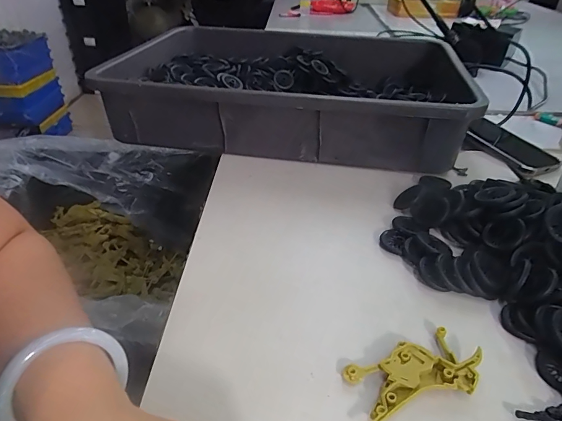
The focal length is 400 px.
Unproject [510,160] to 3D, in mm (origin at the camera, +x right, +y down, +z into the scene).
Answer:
(312, -68, 537)

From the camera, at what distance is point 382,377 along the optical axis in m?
0.28

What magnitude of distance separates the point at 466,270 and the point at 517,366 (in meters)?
0.08

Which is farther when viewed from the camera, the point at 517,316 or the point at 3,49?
the point at 3,49

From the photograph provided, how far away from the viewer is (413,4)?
4.456ft

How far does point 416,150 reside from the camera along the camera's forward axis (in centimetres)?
48.8

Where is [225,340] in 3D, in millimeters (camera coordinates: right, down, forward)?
(-43, 101, 306)

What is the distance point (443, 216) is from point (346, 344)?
18.1 cm

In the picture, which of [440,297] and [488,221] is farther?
[488,221]

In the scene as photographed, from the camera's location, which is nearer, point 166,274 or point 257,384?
point 257,384

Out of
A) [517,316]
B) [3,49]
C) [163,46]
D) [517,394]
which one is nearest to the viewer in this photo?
[517,394]

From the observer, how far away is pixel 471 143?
1.884 ft

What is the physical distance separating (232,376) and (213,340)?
3.4cm

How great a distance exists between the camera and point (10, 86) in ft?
6.32

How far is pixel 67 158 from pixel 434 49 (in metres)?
0.69

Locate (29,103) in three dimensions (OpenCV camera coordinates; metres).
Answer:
(-1.272, -0.540, 1.999)

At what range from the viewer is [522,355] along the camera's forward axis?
30.0 cm

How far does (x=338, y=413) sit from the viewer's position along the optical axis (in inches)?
10.29

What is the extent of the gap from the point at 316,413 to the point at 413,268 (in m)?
0.17

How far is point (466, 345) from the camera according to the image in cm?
31.5

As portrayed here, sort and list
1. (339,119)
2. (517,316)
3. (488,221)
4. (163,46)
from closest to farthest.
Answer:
(517,316) → (488,221) → (339,119) → (163,46)

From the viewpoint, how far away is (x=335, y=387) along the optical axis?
0.28 metres

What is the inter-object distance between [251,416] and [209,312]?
0.09 meters
